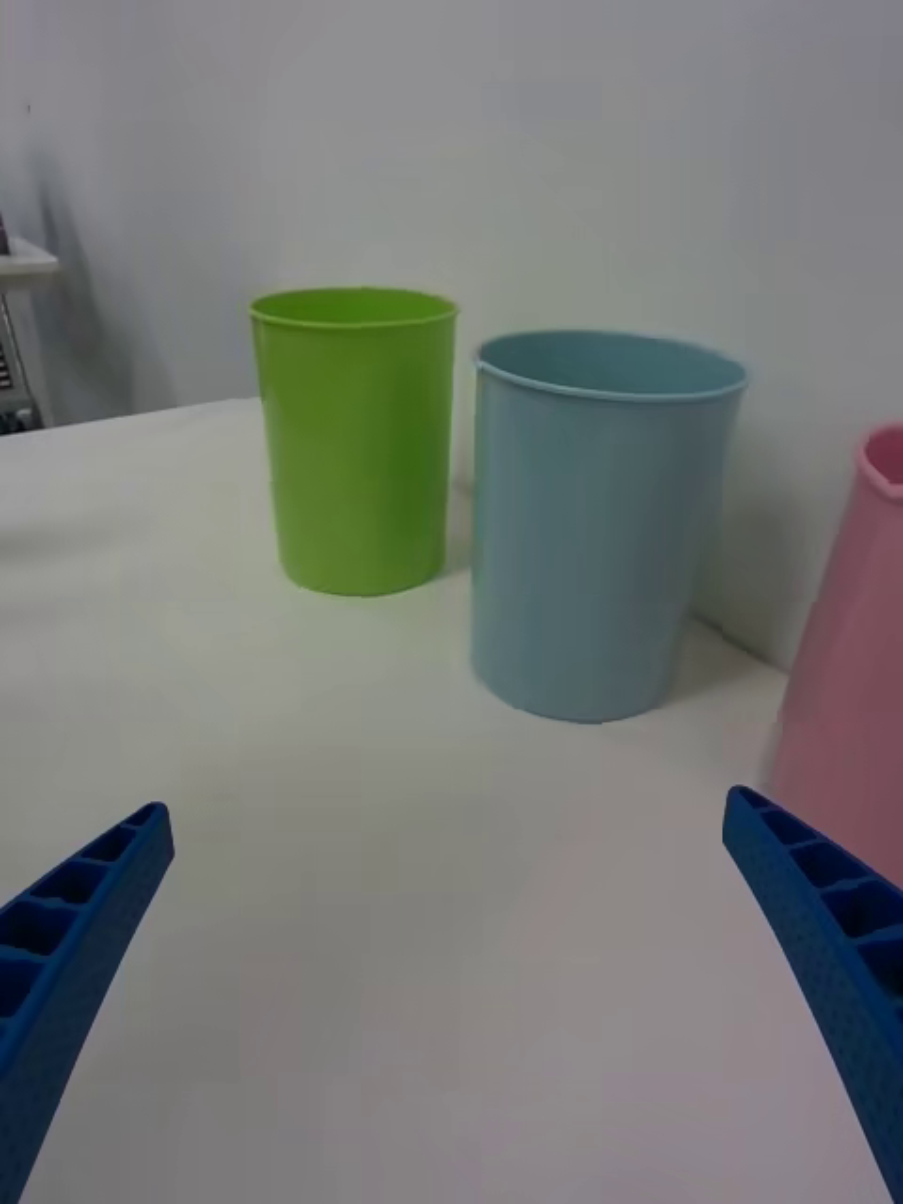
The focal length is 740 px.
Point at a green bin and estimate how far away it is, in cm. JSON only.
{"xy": [358, 437], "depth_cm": 55.1}
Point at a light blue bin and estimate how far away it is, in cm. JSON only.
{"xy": [595, 516], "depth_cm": 41.4}
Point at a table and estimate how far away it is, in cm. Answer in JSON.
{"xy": [379, 885], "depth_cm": 38.1}
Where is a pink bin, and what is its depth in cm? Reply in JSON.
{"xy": [849, 659], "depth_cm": 32.1}
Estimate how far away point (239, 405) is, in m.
1.069
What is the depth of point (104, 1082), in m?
0.295
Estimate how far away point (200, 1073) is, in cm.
29.9
